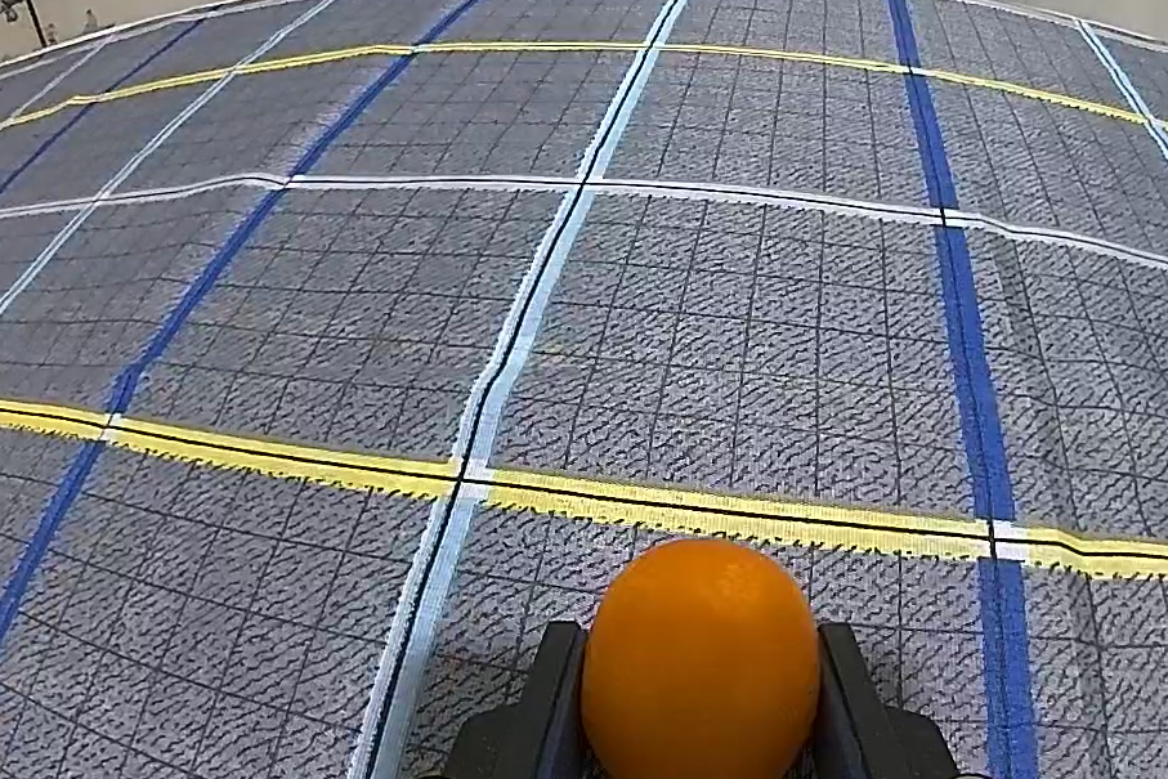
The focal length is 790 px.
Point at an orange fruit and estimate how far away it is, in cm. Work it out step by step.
Location: (701, 661)
Endpoints: (585, 657), (817, 701)
Apparent span = √((817 - 585)² + (701 - 657)²) = 236 px
Physical span ≈ 3.1 cm
Depth = focal length · physical span / apparent span = 790 · 3.1 / 236 = 10.4 cm
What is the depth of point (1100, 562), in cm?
13.8
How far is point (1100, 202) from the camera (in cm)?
22.0
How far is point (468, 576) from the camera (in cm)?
13.9
